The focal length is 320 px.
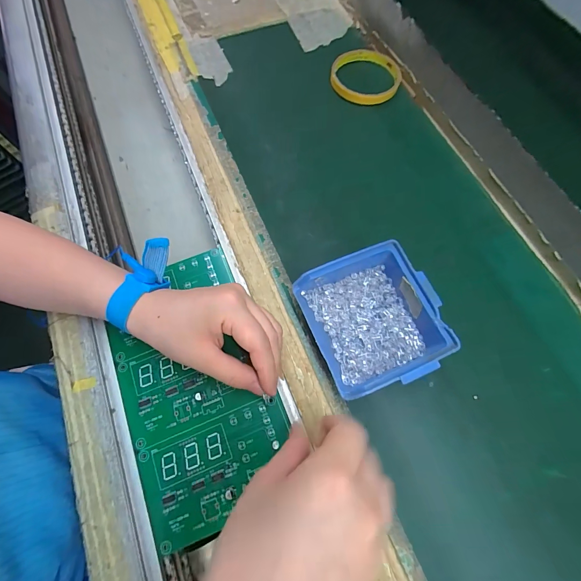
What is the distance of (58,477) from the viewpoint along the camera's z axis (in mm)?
261

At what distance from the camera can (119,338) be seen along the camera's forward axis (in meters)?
0.294

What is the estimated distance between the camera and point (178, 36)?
43.1 centimetres

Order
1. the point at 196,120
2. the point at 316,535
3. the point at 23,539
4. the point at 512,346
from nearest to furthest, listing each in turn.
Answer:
the point at 316,535
the point at 23,539
the point at 512,346
the point at 196,120

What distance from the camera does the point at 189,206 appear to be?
501mm

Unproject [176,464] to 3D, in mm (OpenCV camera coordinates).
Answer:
(-93, 142, 260)

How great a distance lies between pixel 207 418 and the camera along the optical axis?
272 millimetres

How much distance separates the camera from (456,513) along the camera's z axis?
0.820 feet

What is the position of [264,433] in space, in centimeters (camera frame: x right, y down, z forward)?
(-2.2, 11.9, 26.8)

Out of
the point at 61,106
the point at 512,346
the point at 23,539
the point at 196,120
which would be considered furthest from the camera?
the point at 61,106

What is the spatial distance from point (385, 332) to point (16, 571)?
30.7cm

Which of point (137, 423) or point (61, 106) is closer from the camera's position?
point (137, 423)

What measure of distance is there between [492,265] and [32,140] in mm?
523

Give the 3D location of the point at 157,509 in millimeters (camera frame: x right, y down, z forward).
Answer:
(-104, 172, 249)

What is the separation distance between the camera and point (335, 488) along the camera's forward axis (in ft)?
0.504

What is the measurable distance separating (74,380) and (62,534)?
0.117m

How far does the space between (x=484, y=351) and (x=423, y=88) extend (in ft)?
0.982

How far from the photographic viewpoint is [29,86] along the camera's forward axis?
1.308 ft

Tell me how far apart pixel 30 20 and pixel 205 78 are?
0.986 ft

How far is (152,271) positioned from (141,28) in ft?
1.381

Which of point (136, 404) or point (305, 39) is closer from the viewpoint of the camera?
point (136, 404)

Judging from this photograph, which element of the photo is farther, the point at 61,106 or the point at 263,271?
the point at 61,106

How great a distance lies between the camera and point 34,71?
0.417 metres
